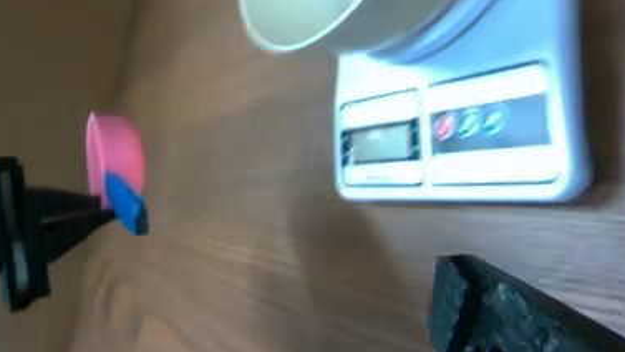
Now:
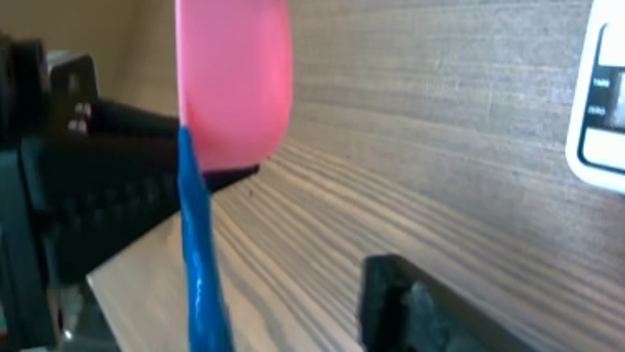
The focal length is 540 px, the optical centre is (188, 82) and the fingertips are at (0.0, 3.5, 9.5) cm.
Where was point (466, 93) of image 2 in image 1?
[301, 165]
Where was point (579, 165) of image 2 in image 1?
[344, 188]
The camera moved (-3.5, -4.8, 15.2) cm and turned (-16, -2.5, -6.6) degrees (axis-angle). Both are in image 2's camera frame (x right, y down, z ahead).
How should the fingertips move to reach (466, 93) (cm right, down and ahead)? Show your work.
In image 1: (301, 165)
Lens distortion: small
Corrected for the turn = (301, 165) rotated by (16, 2.5, 6.6) degrees = (323, 27)
Shift in x = 323 - 466 = -143 px
Pixels from centre = 323 - 188 = 135 px
Depth = (focal length * move right - pixels from centre * move ahead) / shift = (540 * (-3.5) - 135 * 15.2) / (-143) = (-1890 - 2052) / (-143) = -3942 / (-143) = 27.6 cm
Right of the camera: about 14.4 cm
Down from the camera: about 0.6 cm
From the fingertips = (right, down, depth) - fingertips = (14.4, 0.6, 27.6) - (0.0, 3.5, 9.5) = (14.4, -2.9, 18.1) cm
Between the fingers? no
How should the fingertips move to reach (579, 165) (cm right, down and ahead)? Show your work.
In image 1: (344, 188)
Lens distortion: small
Corrected for the turn = (344, 188) rotated by (16, 2.5, 6.6) degrees = (362, 55)
Shift in x = 362 - 579 = -217 px
Pixels from centre = 362 - 188 = 174 px
Depth = (focal length * move right - pixels from centre * move ahead) / shift = (540 * (-3.5) - 174 * 15.2) / (-217) = (-1890 - 2644.8) / (-217) = -4534.8 / (-217) = 20.9 cm
Right of the camera: about 15.4 cm
Down from the camera: about 3.2 cm
From the fingertips = (right, down, depth) - fingertips = (15.4, 3.2, 20.9) - (0.0, 3.5, 9.5) = (15.4, -0.3, 11.4) cm
Between the fingers? no
